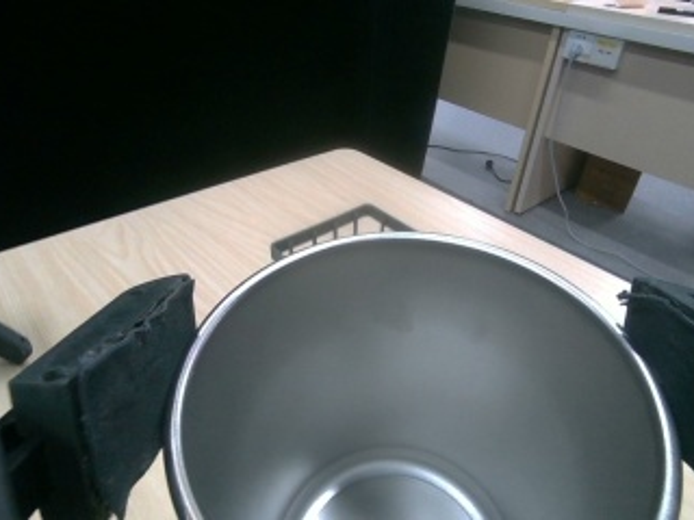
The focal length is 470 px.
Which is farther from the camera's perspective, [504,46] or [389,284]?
[504,46]

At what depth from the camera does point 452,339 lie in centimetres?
10.9

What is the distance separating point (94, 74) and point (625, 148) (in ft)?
4.993

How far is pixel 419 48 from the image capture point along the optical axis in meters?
1.485

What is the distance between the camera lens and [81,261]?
1.501ft

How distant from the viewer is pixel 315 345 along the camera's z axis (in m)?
0.105

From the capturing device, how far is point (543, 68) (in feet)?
5.136

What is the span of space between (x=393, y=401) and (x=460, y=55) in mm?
1915

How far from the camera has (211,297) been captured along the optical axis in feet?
1.381

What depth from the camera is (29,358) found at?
1.178 ft

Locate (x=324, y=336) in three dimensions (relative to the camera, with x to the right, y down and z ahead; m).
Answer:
(-0.005, 0.017, 0.106)

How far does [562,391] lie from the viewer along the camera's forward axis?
93mm

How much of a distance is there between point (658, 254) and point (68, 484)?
2.070 metres

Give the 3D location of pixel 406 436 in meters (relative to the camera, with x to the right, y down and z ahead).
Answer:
(0.015, 0.044, 0.118)

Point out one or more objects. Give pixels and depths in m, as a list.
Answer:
- steel cup (423, 380): 0.114 m

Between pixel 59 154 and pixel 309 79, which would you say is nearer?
pixel 59 154

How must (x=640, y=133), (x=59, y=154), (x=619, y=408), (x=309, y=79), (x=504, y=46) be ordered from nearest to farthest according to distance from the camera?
1. (x=619, y=408)
2. (x=59, y=154)
3. (x=309, y=79)
4. (x=640, y=133)
5. (x=504, y=46)

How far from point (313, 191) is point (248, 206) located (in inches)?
3.39
